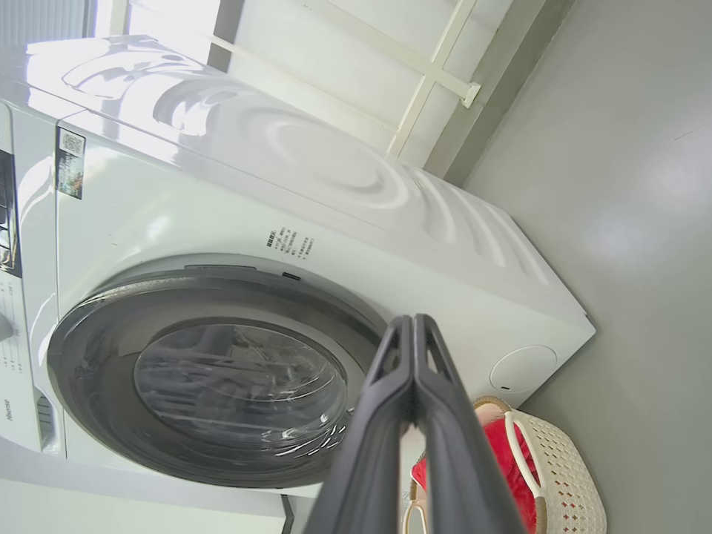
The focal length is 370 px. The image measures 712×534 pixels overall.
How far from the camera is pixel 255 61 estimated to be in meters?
1.27

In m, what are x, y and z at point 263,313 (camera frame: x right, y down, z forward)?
(-0.105, 0.054, 0.430)

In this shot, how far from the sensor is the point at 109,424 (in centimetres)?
53.3

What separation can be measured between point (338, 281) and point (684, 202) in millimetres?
503

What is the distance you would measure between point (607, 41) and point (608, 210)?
1.427ft

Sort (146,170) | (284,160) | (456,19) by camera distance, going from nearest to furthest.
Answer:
(146,170), (284,160), (456,19)

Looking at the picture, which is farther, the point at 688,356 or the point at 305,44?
the point at 305,44

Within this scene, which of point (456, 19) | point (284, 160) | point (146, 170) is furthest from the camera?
point (456, 19)

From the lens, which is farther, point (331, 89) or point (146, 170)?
point (331, 89)

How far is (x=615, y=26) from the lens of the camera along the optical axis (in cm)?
75.0

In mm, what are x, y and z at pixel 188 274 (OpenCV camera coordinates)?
(-176, 8, 408)

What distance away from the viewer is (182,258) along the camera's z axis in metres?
0.43

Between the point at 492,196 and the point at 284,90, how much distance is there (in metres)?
0.79

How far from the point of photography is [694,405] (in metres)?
0.37

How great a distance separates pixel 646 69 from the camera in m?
0.63

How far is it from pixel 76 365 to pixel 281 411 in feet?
0.96

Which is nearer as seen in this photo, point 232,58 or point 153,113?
point 153,113

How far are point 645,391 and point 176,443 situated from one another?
2.332 ft

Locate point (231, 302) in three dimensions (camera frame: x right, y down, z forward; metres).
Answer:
(-0.137, 0.040, 0.420)

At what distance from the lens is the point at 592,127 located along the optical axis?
0.72m

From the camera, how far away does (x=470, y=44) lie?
4.134ft

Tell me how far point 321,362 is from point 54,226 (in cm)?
35.0

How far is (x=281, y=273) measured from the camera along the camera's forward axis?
0.44m
